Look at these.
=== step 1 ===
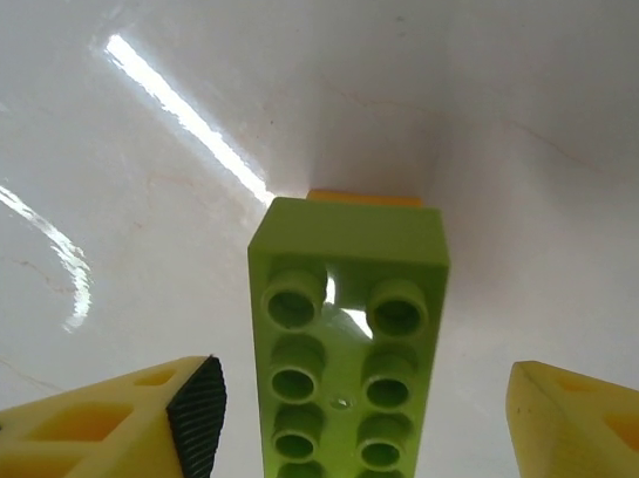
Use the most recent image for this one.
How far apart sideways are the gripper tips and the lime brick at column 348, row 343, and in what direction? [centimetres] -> left by 0.3 cm
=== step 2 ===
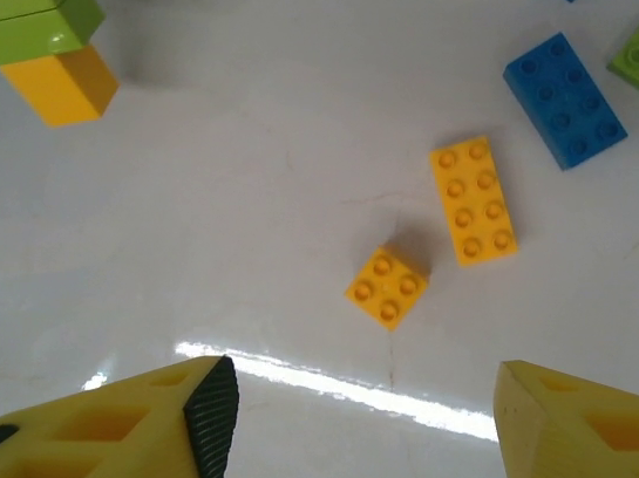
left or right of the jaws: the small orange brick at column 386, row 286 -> right
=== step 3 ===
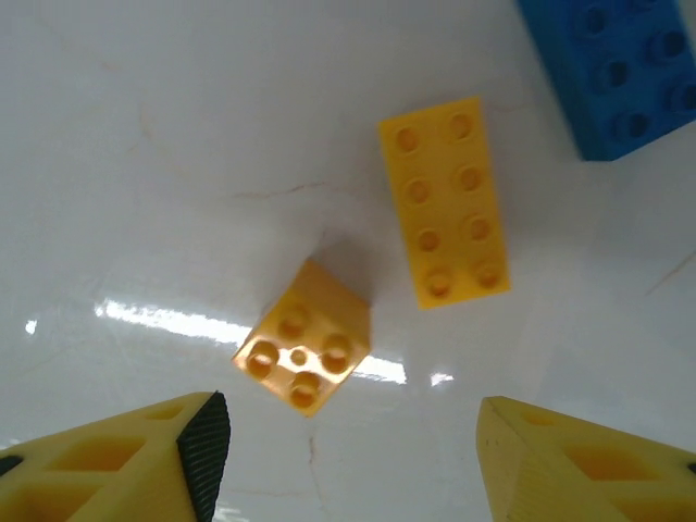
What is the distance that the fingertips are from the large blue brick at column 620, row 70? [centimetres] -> 12.2 cm
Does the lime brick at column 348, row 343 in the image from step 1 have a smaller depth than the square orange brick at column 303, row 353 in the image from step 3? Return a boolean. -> true
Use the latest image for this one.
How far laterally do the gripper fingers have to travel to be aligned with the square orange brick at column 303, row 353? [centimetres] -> left by 1.5 cm
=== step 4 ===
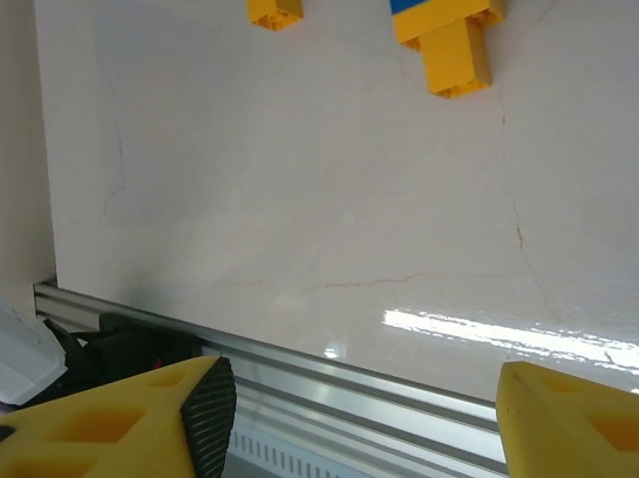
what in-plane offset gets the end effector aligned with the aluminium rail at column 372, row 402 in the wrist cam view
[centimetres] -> right by 0.9 cm, down by 23.8 cm
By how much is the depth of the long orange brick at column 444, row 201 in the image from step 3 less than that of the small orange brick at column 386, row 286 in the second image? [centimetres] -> 9.6 cm
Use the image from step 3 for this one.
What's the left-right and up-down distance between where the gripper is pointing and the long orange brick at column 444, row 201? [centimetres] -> right by 2.9 cm, up by 2.8 cm
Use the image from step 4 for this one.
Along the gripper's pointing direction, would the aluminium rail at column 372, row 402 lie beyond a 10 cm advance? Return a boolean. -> true
